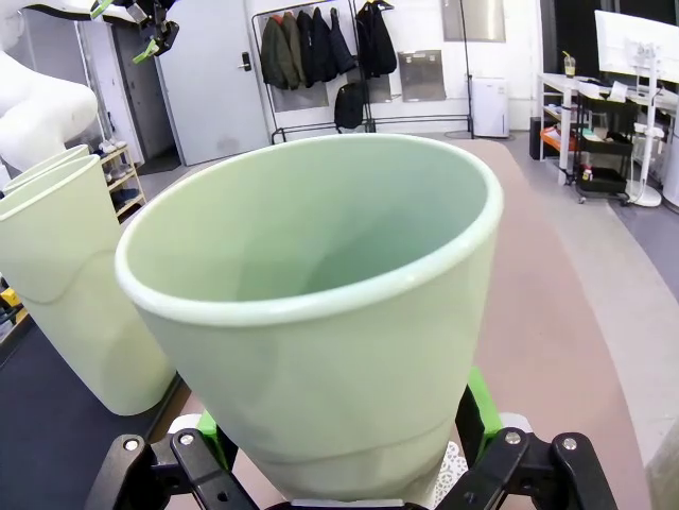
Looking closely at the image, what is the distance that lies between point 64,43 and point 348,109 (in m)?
2.79

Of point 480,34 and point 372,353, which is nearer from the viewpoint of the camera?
point 372,353

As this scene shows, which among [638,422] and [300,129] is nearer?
[638,422]

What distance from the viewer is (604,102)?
69.22 inches

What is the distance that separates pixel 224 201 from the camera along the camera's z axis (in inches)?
4.30

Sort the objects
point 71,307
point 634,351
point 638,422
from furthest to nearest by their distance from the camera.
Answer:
point 634,351 > point 638,422 > point 71,307

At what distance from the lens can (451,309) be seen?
6.6 cm

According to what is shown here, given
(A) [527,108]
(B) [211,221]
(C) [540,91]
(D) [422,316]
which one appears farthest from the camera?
(A) [527,108]

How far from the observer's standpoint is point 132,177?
10.838ft

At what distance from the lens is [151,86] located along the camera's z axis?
4545mm

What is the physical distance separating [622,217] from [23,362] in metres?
2.68

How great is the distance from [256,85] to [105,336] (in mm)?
4093

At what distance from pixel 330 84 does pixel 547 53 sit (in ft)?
7.46

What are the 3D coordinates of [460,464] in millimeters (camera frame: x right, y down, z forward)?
(62, 101, 174)

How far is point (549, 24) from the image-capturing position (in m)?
2.87

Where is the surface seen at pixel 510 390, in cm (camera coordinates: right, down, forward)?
(10.2, 7.3, 20.8)

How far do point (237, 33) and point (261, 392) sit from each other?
4.28m

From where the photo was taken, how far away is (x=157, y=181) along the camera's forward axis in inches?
152.74

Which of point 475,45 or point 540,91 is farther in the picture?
point 475,45

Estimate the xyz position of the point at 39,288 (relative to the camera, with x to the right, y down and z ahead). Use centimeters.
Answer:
(-15.5, 1.0, 15.5)

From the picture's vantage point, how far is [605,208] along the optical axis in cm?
204.0

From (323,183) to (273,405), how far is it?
0.07m

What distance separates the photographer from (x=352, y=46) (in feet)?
10.91
